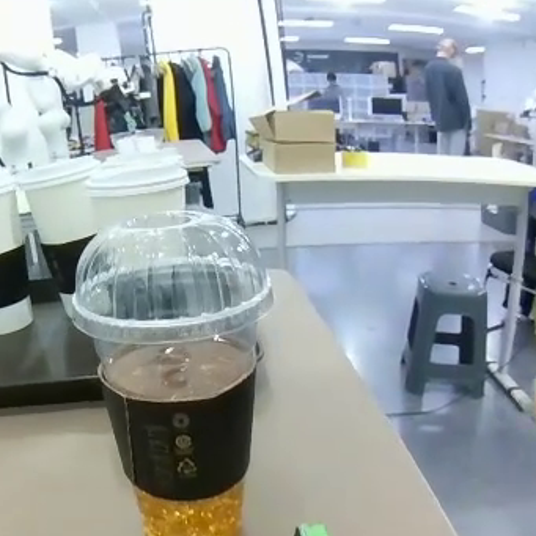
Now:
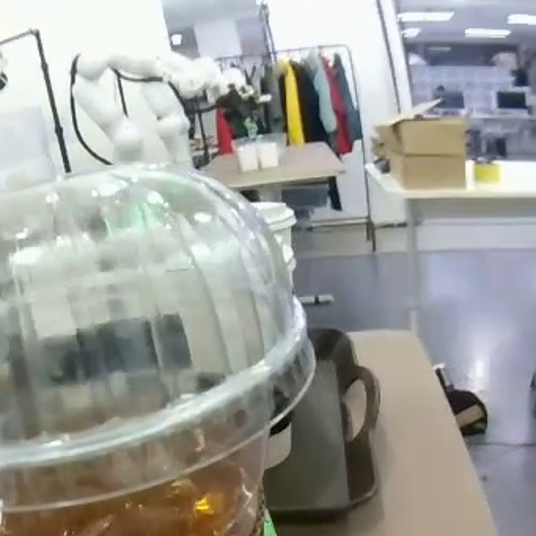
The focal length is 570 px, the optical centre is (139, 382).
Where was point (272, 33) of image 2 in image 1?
[153, 36]
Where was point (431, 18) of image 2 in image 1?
[312, 25]
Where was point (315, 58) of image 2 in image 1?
[194, 60]
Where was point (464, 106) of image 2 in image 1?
[339, 110]
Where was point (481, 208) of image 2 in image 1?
[350, 192]
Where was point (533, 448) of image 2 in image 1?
[406, 417]
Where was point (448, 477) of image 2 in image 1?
[325, 357]
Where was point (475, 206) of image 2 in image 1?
[344, 191]
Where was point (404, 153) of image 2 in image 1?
[276, 140]
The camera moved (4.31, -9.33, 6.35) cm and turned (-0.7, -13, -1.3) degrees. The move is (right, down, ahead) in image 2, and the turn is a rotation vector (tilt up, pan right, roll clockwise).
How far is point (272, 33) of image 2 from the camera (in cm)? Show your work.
Same point in image 1: (153, 36)
Lens distortion: too large to triangulate
Depth ~ 383.7 cm
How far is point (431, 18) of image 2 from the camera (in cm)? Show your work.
Same point in image 1: (312, 25)
Lens distortion: too large to triangulate
Depth ~ 372.3 cm
